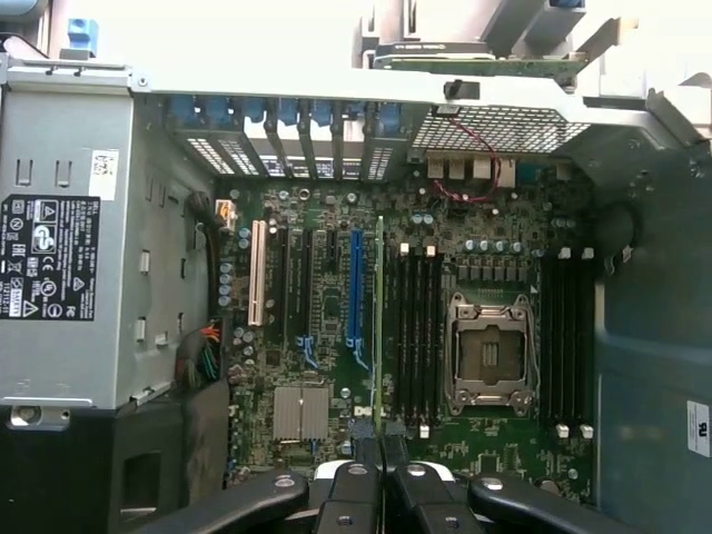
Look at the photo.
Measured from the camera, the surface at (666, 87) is 0.24 m away.
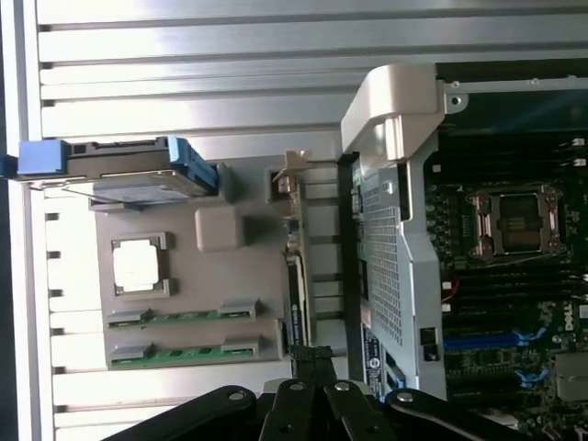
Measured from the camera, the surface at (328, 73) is 0.39 m away.
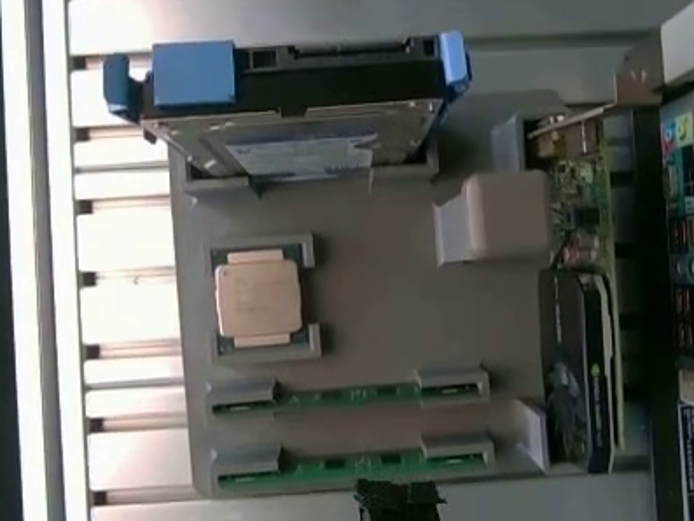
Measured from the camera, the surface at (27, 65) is 0.38 m away.
